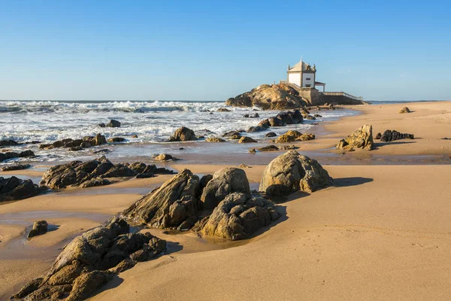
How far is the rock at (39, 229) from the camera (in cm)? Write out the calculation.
Edge pixels: (27, 235), (48, 229)
Real span ≈ 35.1 cm
Span in the image = sqrt((48 - 27)^2 + (235 - 229)^2) = 22 px
Focal length ≈ 370 px
Distance from the camera = focal length * real span / span in the image = 370 * 35.1 / 22 = 590.3 cm
